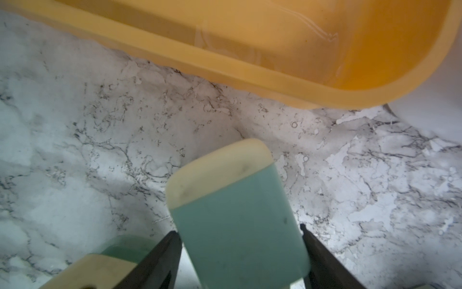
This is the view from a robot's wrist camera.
If the gripper moves 20 cm in the direction it points, is it still short of the yellow plastic tray @ [310, 53], or not? Reply YES or NO.

NO

to point at the yellow plastic tray @ [310, 53] how must the gripper move in left right and up down

right 6.6 cm, up 9.3 cm

